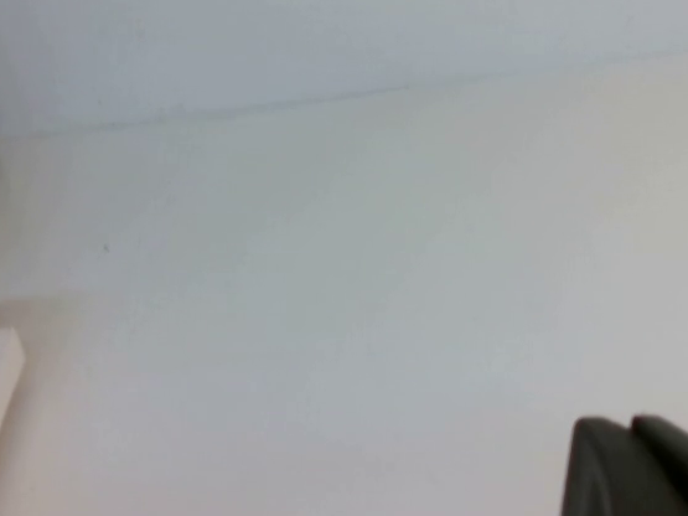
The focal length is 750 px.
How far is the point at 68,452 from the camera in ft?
1.10

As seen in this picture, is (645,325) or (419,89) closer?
(645,325)

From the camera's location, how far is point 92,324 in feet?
1.31

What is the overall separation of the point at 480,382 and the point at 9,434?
0.22 meters

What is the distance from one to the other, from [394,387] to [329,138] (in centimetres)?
23.9

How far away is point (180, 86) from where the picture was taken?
559 mm

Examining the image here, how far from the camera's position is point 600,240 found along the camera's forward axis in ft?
1.37

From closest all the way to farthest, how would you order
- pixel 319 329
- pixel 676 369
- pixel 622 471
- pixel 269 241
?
pixel 622 471 → pixel 676 369 → pixel 319 329 → pixel 269 241

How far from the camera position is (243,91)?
1.852 ft

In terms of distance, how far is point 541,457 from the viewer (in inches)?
12.27

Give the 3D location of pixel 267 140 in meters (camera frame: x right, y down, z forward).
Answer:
(-0.055, -0.084, 0.539)

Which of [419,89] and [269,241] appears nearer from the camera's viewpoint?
[269,241]

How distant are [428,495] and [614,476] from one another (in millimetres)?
217

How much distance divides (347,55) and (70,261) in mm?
248

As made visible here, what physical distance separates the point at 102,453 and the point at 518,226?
25.4 cm

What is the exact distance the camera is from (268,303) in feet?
1.31

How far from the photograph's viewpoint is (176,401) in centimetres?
35.2

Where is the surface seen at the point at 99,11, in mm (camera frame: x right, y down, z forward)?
(-169, -170, 522)

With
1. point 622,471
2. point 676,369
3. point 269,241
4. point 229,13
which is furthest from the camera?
point 229,13

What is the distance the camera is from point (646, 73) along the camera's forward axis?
0.56m

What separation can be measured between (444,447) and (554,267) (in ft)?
0.43

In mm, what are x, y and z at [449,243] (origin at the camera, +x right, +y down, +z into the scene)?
(60, -8, 428)

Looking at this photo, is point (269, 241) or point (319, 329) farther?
point (269, 241)
